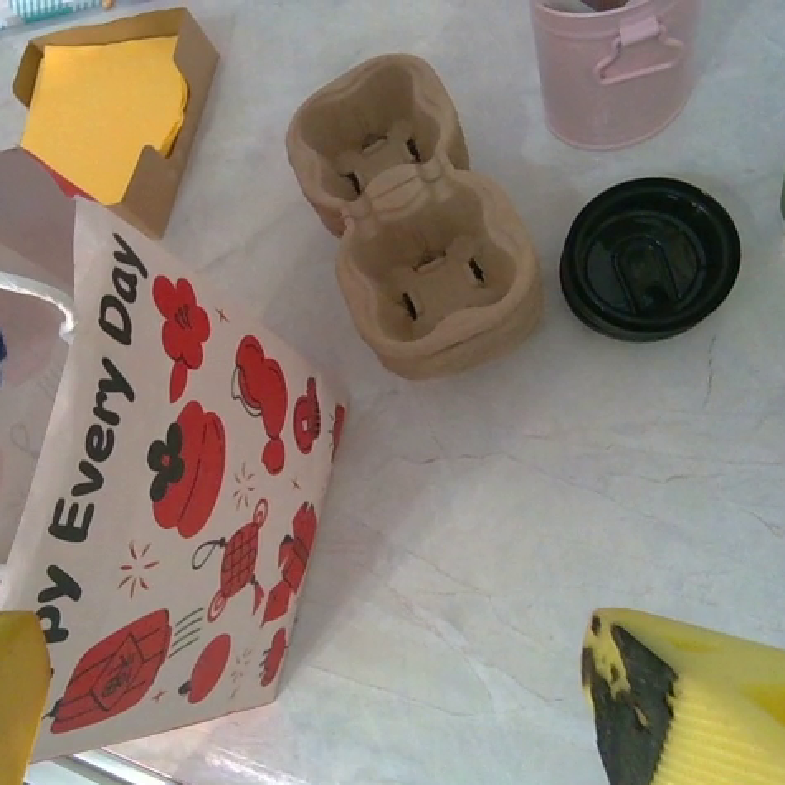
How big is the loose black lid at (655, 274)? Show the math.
True span ≈ 9.1 cm
Opposite edges: (612, 187), (684, 330)
Apparent span = sqrt((684 - 612)^2 + (330 - 187)^2) = 160 px
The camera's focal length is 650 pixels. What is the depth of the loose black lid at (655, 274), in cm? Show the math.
Distance = focal length * true span / apparent span = 650 * 9.1 / 160 = 37.0 cm
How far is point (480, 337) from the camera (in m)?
0.355
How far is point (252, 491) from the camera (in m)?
0.324
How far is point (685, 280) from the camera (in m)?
0.367
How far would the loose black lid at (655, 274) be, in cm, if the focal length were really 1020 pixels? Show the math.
Distance = focal length * true span / apparent span = 1020 * 9.1 / 160 = 58.0 cm
